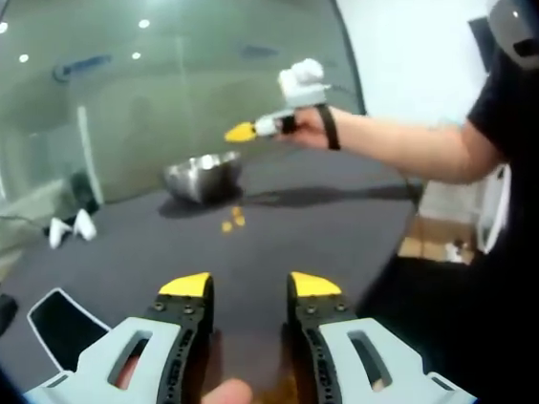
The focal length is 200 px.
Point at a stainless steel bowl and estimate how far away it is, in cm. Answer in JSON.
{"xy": [204, 180], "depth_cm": 37.6}
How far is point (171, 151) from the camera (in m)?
0.731
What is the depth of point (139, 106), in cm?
62.7
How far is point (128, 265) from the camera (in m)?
0.234
